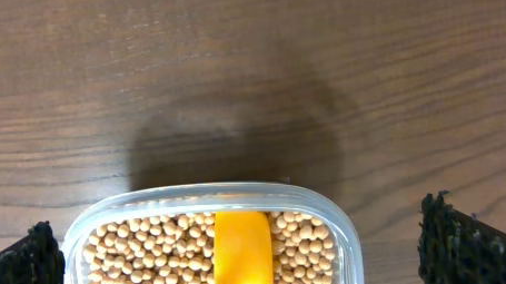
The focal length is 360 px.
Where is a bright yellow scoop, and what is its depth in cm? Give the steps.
Pixel: (244, 242)
Edges: (215, 265), (272, 264)
Apparent size = √((272 − 215)² + (265 − 264)²) = 57 px
Actual size ≈ 3.0 cm
Depth = focal length × actual size ÷ apparent size = 360 × 3.0 ÷ 57 = 18.9 cm
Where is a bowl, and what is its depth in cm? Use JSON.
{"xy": [226, 196], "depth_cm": 18.2}
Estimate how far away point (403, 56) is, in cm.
23.7
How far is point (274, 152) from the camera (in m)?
0.25
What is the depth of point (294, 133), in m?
0.25
